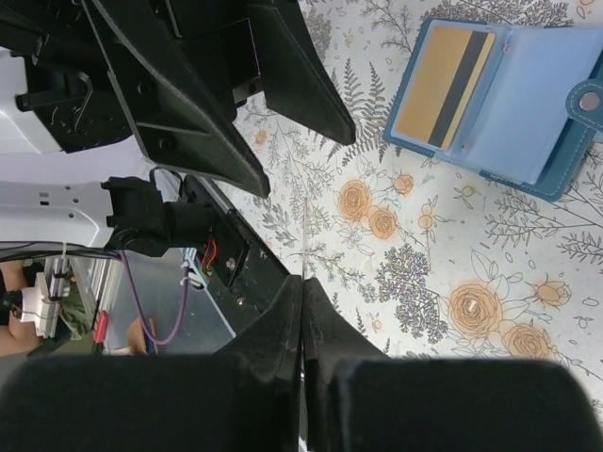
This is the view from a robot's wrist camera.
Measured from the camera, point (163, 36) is 173 mm away.
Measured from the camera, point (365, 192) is 378 mm away.
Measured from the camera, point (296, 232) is 447 mm away.
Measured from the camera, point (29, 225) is 413 mm away.
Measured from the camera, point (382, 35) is 369 mm away.
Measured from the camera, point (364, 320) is 373 mm away.
